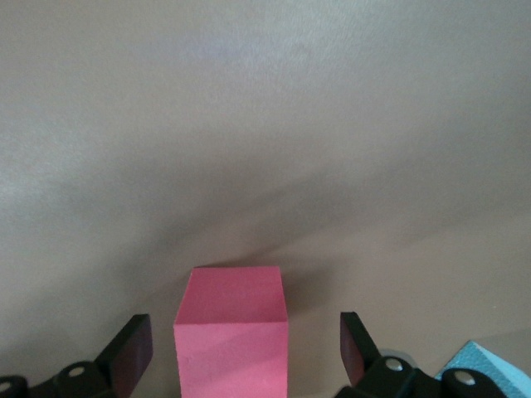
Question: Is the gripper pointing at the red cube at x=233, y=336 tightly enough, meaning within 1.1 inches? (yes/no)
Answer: Yes.

